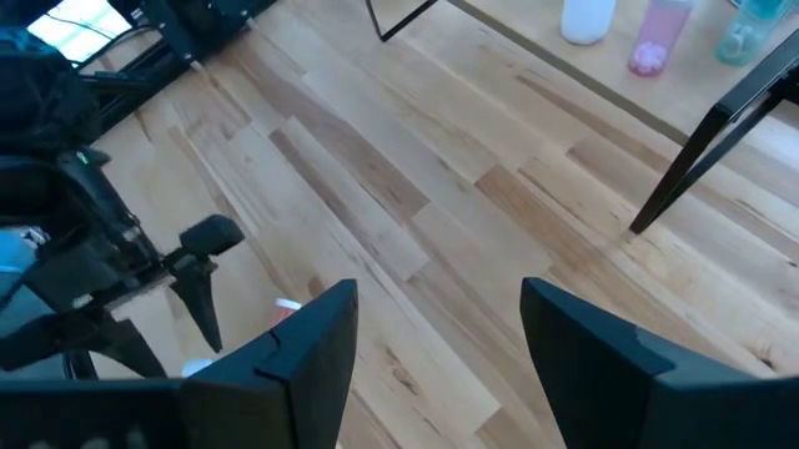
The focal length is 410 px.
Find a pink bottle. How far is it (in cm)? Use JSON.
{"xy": [656, 39], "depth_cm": 25.7}
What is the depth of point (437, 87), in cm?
50.1
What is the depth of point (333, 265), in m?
0.435
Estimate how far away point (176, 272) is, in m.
0.323
